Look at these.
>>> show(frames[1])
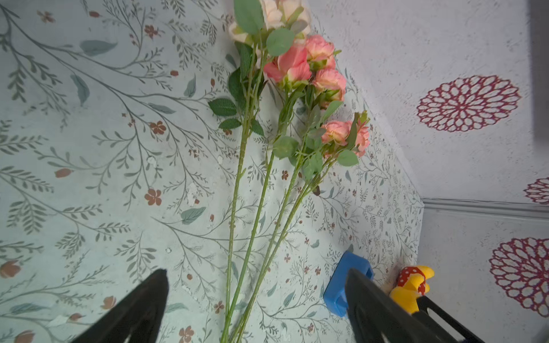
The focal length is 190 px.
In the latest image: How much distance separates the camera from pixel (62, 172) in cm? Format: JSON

{"estimate_cm": 17.7}

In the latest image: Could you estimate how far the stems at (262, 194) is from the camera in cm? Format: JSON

{"estimate_cm": 28.7}

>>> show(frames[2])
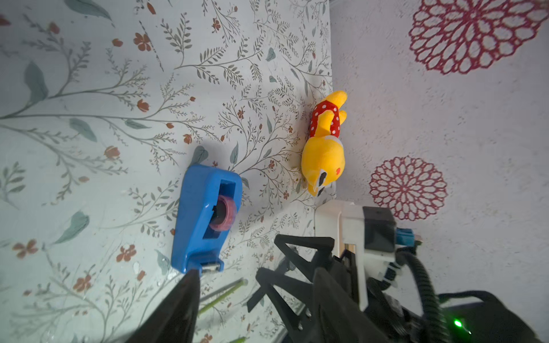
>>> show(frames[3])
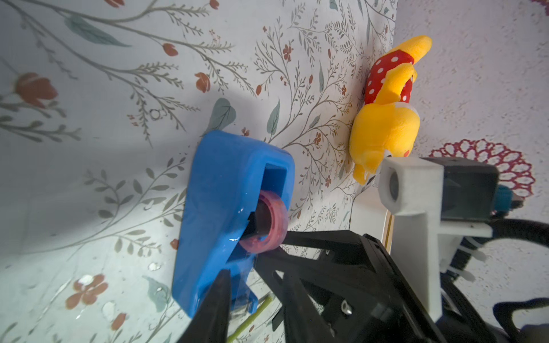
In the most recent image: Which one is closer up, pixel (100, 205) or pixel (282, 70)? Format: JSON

{"estimate": "pixel (100, 205)"}

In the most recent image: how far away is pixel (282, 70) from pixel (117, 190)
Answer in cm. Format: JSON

{"estimate_cm": 15.9}

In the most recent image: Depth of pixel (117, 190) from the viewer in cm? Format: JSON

{"estimate_cm": 10.4}

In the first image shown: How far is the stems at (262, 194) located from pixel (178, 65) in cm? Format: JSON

{"estimate_cm": 19.4}

